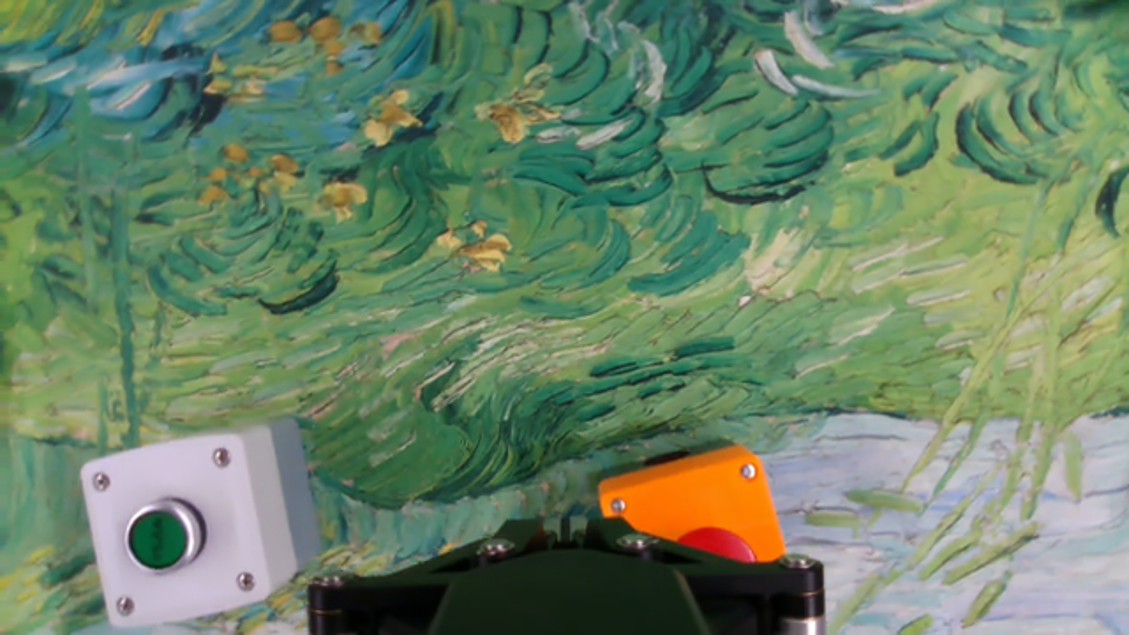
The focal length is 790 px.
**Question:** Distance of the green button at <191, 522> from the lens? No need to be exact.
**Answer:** about 33 cm

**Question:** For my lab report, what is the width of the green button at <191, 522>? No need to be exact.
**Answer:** about 3 cm

